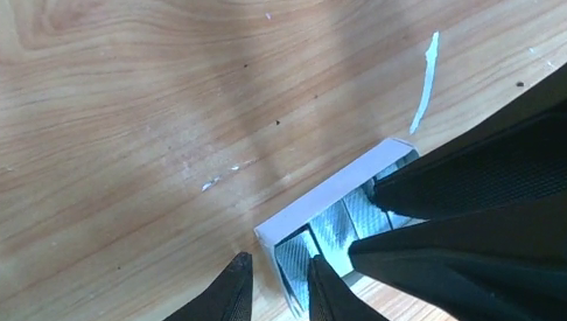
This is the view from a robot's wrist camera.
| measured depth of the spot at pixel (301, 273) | 5.9 inches. |
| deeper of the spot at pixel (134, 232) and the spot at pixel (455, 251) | The spot at pixel (134, 232). |
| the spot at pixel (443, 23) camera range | 6.7 inches. |
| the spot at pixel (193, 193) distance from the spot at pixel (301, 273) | 1.6 inches. |
